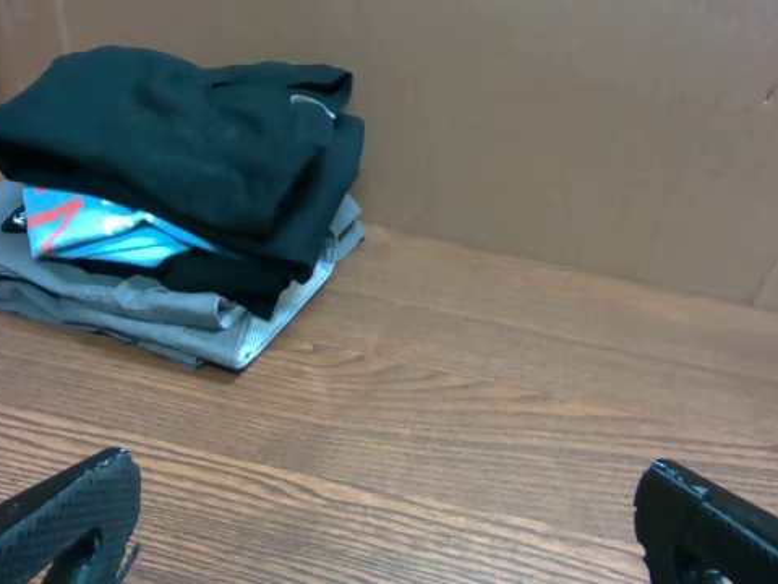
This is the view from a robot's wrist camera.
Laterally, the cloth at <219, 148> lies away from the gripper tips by 11.2 cm to the left.
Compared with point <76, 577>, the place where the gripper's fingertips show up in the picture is higher.
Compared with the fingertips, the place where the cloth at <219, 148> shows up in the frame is higher.
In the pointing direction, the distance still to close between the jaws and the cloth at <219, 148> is 27.5 cm.
